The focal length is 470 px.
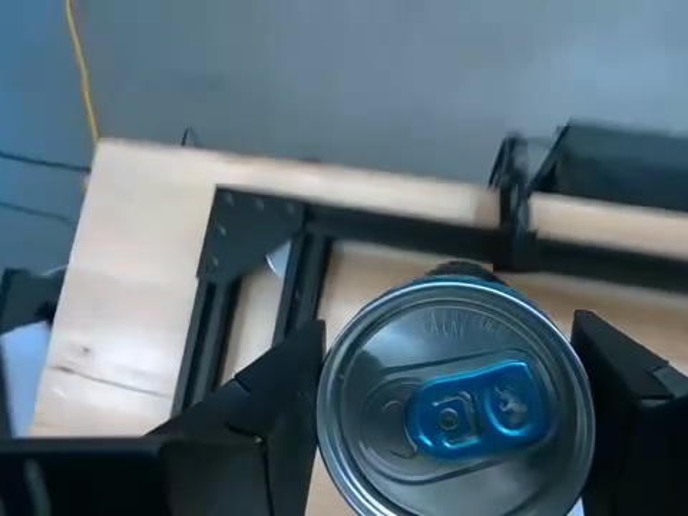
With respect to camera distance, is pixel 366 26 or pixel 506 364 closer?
pixel 506 364

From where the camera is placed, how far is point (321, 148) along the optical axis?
119.8 centimetres

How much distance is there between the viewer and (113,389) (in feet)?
1.041

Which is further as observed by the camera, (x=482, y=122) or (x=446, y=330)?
(x=482, y=122)

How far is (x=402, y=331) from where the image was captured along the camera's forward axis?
8.5 cm

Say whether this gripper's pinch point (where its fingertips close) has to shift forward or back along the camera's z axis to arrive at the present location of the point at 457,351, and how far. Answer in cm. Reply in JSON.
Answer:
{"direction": "back", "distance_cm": 2.6}

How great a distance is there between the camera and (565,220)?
0.265 m

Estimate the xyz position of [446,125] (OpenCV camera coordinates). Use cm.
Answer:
(25.2, -32.5, 112.8)

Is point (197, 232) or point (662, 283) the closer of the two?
point (662, 283)

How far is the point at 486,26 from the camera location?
113.6 centimetres

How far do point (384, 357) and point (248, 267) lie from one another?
209mm

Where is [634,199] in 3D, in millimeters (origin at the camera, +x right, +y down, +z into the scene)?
(358, -72, 550)

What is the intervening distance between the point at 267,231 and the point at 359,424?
0.209 metres

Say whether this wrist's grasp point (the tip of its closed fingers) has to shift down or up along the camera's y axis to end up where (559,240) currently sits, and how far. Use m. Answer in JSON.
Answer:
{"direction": "up", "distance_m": 0.030}

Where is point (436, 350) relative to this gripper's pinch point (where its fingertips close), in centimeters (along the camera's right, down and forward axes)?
(0.1, -0.3, -2.5)

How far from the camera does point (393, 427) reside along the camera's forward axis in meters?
0.083

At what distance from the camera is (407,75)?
1.168m

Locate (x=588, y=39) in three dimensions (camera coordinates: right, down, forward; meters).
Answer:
(0.583, -0.521, 1.071)

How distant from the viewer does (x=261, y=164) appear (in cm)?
31.0

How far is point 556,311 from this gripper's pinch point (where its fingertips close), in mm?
187

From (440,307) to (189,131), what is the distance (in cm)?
133.7

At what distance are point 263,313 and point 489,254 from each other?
14.5 centimetres

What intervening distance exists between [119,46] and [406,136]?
0.904m

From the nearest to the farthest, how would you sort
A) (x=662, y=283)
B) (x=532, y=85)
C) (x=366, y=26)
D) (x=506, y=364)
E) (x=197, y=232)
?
(x=506, y=364) → (x=662, y=283) → (x=197, y=232) → (x=532, y=85) → (x=366, y=26)

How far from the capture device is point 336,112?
1.201 meters

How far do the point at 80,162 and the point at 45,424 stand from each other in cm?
128.6

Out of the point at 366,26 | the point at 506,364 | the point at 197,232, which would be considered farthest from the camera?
the point at 366,26
